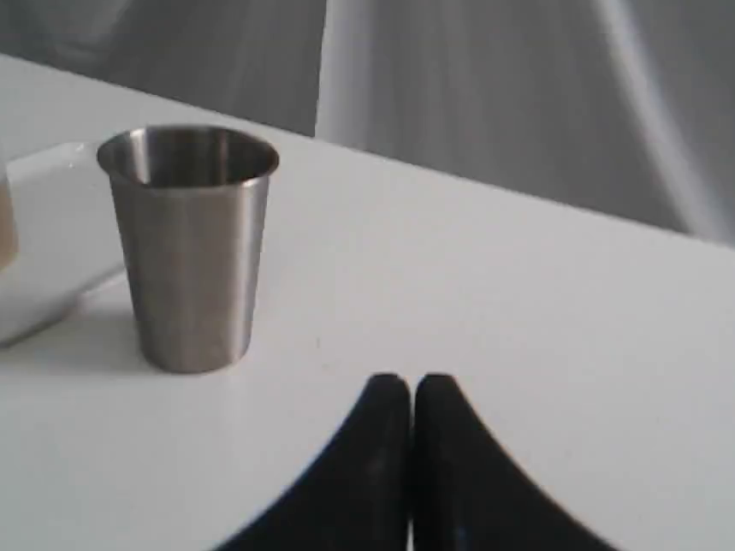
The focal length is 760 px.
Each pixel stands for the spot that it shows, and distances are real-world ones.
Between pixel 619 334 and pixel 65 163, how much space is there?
46.4 centimetres

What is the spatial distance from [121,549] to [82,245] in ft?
0.88

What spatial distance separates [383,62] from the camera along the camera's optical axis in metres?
1.32

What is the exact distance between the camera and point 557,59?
115.8cm

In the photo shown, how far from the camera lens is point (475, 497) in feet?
0.26

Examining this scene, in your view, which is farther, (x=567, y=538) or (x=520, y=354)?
(x=520, y=354)

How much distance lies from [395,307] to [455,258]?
9.4 centimetres

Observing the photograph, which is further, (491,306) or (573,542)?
(491,306)

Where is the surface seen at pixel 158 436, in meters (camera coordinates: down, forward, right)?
(0.080, 0.387, -0.103)

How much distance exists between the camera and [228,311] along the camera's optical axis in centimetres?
41.7

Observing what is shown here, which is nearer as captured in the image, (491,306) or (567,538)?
(567,538)

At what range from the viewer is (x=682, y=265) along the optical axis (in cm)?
62.7

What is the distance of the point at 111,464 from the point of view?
1.211 feet

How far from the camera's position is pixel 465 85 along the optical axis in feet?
4.11

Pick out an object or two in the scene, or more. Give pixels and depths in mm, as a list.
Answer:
- steel cup [188, 252]: 383 mm

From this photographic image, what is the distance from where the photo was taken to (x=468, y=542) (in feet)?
0.23

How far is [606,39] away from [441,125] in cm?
30.7

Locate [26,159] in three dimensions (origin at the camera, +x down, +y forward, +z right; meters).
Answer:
(-0.093, 0.632, -0.273)
